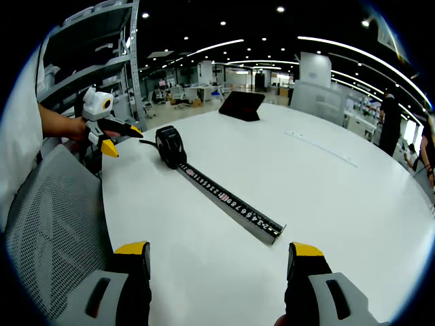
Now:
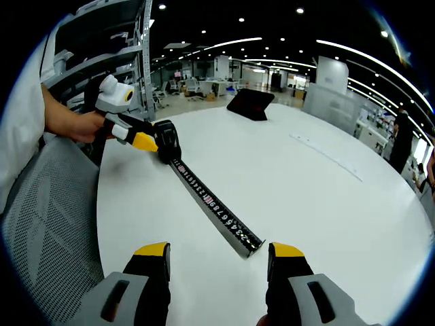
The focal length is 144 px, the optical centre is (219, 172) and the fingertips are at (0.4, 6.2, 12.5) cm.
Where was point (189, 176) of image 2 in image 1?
[199, 178]
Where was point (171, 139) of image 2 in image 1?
[177, 144]
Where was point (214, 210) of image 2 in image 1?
[232, 206]
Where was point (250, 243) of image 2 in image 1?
[272, 230]
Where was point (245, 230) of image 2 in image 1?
[265, 220]
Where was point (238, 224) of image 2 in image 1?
[257, 215]
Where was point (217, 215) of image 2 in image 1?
[236, 210]
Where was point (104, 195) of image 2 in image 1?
[111, 204]
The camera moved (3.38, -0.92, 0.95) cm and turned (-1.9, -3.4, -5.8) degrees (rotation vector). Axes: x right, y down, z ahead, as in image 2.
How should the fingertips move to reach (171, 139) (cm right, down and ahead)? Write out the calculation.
Same point in image 1: (177, 144)
Lens distortion: small
With the camera's turn undone = (177, 144) rotated by (1.9, 3.4, 5.8) degrees = (189, 136)
Shift in x = 189 - 171 = 18 px
Pixels from centre = 189 - 219 = -30 px
Depth = (focal length * move right - pixels from centre * move ahead) / shift = (144 * 3.38 - (-30) * 0.95) / 18 = (486.72 - (-28.5)) / 18 = 515.22 / 18 = 28.6 cm
Right of the camera: about -10.2 cm
Down from the camera: about -6.9 cm
Offset = (right, down, depth) - fingertips = (-10.2, -6.9, 28.6) - (0.4, 6.2, 12.5) = (-10.6, -13.1, 16.1) cm
Would closing now pinch that exact spot? no
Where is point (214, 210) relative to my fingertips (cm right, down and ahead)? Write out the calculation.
Same point in image 1: (232, 206)
Lens distortion: small
With the camera's turn undone = (232, 206) rotated by (1.9, 3.4, 5.8) degrees = (237, 203)
Shift in x = 237 - 214 = 23 px
Pixels from centre = 237 - 219 = 18 px
Depth = (focal length * move right - pixels from centre * move ahead) / shift = (144 * 3.38 - 18 * 0.95) / 23 = (486.72 - 17.1) / 23 = 469.62 / 23 = 20.4 cm
Right of the camera: about -0.8 cm
Down from the camera: about 5.6 cm
Offset = (right, down, depth) - fingertips = (-0.8, 5.6, 20.4) - (0.4, 6.2, 12.5) = (-1.2, -0.6, 7.9) cm
Would closing now pinch that exact spot? no
